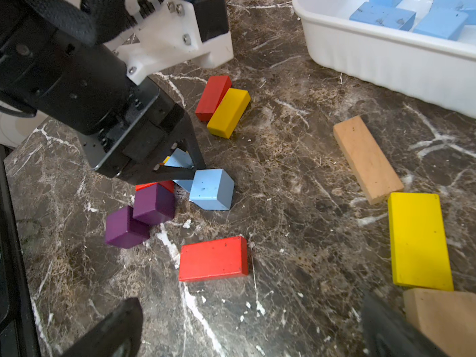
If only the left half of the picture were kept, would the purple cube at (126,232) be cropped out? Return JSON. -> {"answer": "no"}
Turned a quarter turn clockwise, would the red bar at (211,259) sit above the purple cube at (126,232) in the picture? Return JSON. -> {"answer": "no"}
